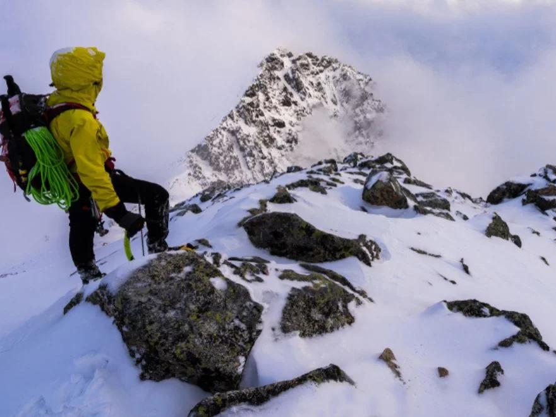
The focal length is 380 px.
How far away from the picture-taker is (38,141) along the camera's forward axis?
4525 mm

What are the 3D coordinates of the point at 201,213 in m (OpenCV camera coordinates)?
(-3.66, 0.24, 18.27)

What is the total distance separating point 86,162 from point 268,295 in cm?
265

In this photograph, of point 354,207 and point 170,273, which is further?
point 354,207

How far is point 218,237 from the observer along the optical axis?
26.4 ft

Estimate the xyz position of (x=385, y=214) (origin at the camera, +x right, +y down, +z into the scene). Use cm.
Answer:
(486, 28, 1669)

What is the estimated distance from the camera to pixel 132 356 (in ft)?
12.4

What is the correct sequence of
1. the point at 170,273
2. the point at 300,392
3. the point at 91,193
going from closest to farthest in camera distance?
the point at 300,392, the point at 170,273, the point at 91,193

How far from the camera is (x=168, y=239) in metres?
12.4

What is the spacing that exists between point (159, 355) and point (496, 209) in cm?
2724

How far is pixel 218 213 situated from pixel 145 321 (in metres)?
8.28

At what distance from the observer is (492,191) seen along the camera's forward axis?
28.4 metres

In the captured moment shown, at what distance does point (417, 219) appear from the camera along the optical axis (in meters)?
13.7

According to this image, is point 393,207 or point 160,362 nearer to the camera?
point 160,362

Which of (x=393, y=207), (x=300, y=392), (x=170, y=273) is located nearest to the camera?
(x=300, y=392)

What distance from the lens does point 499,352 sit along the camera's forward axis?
4.77 m

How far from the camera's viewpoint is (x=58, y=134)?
4622mm

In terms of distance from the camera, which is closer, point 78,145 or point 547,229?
point 78,145

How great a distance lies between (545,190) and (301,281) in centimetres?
2667

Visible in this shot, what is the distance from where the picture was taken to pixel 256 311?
4272 millimetres

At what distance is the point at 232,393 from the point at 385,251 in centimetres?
588

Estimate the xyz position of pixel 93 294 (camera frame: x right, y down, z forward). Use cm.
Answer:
(-213, 100, 446)

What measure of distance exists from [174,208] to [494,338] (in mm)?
26191
